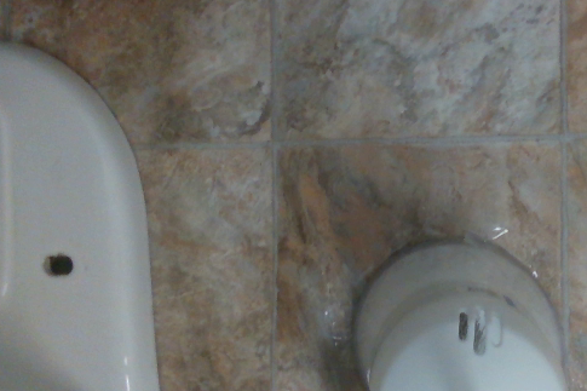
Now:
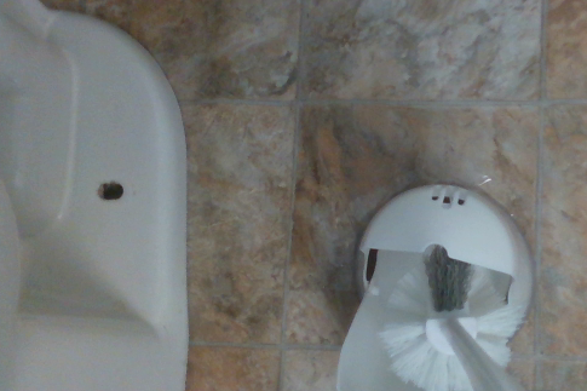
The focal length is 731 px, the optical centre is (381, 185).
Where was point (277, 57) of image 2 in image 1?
[246, 89]
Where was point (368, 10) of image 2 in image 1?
[352, 27]
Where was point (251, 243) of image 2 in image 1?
[229, 315]
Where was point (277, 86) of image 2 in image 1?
[249, 124]
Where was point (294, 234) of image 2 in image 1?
[279, 302]
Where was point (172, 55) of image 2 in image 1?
[119, 88]
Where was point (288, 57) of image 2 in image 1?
[259, 88]
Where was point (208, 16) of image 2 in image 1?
[159, 42]
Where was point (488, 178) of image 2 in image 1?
[503, 230]
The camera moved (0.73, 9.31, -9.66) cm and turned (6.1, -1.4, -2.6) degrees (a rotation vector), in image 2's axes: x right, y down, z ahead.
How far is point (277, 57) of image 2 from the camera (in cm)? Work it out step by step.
In image 1: (246, 89)
Lens distortion: small
Without the rotation = (246, 89) rotated by (-6.1, 1.4, 2.6) degrees = (268, 162)
Disparity in y = 162 − 57 = 105 px
Pixels from centre = 162 − 185 = -23 px
Depth = (focal length × move down − pixels from centre × move ahead) / disparity = (731 × 9.31 − (-23) × (-9.66)) / 105 = (6805.61 − 222.18) / 105 = 6583.43 / 105 = 62.7 cm
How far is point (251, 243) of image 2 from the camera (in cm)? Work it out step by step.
In image 1: (229, 315)
Lens distortion: small
Without the rotation = (229, 315) rotated by (-6.1, 1.4, 2.6) degrees = (236, 389)
Disparity in y = 389 − 243 = 146 px
Pixels from centre = 389 − 185 = 204 px
Depth = (focal length × move down − pixels from centre × move ahead) / disparity = (731 × 9.31 − 204 × (-9.66)) / 146 = (6805.61 − (-1970.64)) / 146 = 8776.25 / 146 = 60.1 cm
